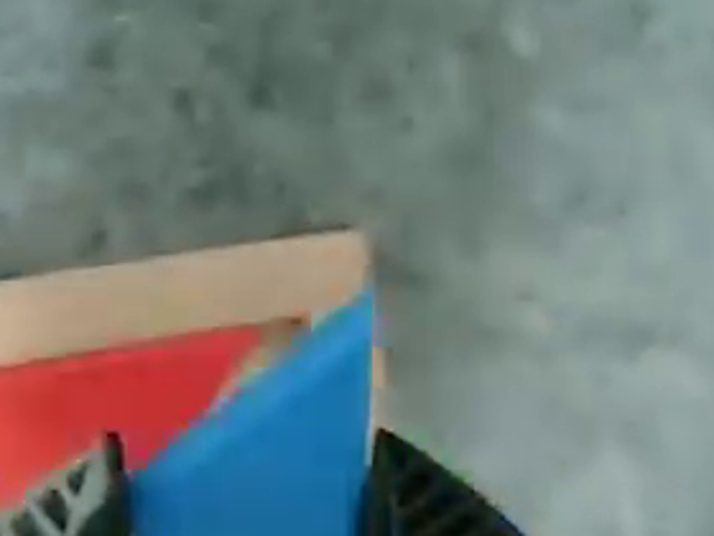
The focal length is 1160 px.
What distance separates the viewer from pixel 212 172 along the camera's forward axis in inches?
4.35

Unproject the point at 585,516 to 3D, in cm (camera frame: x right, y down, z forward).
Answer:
(2.4, 2.6, 12.2)

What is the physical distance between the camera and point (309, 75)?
0.111 meters

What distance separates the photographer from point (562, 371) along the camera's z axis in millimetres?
119

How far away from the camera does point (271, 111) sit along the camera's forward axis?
0.362 feet

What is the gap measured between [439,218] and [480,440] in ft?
0.076

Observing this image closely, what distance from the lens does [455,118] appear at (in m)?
0.114

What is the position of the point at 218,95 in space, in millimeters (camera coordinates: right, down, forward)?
(-13, -16, 109)

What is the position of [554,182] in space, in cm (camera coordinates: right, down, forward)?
(1.9, -0.8, 11.7)

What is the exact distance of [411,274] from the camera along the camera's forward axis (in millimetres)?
115

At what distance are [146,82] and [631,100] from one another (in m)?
0.047

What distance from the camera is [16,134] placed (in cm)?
10.7

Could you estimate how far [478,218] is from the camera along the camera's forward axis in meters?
0.116

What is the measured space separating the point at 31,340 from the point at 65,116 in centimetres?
2.1

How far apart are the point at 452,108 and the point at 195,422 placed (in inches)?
1.56

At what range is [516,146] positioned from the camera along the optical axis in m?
0.116

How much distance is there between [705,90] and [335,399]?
0.155ft

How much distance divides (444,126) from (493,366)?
24 mm
